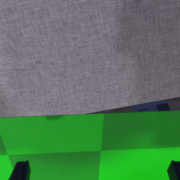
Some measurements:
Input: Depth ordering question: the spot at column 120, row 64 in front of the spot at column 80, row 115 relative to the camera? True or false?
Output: false
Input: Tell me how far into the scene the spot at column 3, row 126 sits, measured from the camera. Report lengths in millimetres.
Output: 134
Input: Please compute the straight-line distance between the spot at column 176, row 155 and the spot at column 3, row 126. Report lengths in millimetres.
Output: 111
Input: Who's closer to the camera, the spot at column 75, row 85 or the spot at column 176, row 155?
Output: spot at column 176, row 155
